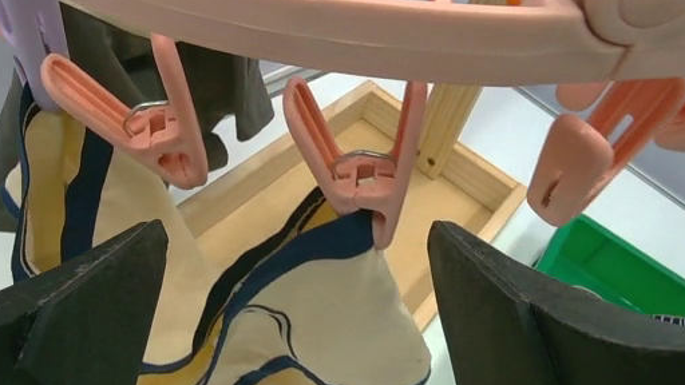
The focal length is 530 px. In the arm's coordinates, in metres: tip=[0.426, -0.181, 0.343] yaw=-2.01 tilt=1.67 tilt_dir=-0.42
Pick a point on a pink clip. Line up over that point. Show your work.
Pink clip: pixel (356, 181)
Where the gripper would land: (296, 228)
Offset right in the image ≈ 0.012 m
Offset up in the image ≈ 0.000 m
Image right, in the arm's axes = (cos(yaw), sin(yaw)) = (cos(-2.01), sin(-2.01)) = (-0.425, -0.905)
Image up, in the arm's axes = (-sin(yaw), cos(yaw)) = (0.905, -0.425)
Move = offset right * image right + offset up * image up = 0.012 * (-0.425, -0.905) + 0.000 * (0.905, -0.425) = (-0.005, -0.011) m
Target = tip + move = (0.426, -0.181) + (-0.005, -0.011) = (0.421, -0.192) m
Distance to move = sqrt((-0.005)^2 + (-0.011)^2) = 0.012 m
Lined up before moving (within 0.02 m)? 0.012 < 0.02, so yes
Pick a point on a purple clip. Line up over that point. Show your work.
Purple clip: pixel (26, 7)
Where the gripper would land: (296, 228)
Offset right in the image ≈ -0.089 m
Offset up in the image ≈ 0.052 m
Image right, in the arm's axes = (cos(yaw), sin(yaw)) = (cos(-2.01), sin(-2.01)) = (-0.425, -0.905)
Image up, in the arm's axes = (-sin(yaw), cos(yaw)) = (0.905, -0.425)
Move = offset right * image right + offset up * image up = -0.089 * (-0.425, -0.905) + 0.052 * (0.905, -0.425) = (0.085, 0.058) m
Target = tip + move = (0.426, -0.181) + (0.085, 0.058) = (0.511, -0.123) m
Distance to move = sqrt(0.085^2 + 0.058^2) = 0.103 m
Lined up before moving (within 0.02 m)? 0.103 >= 0.02, so no
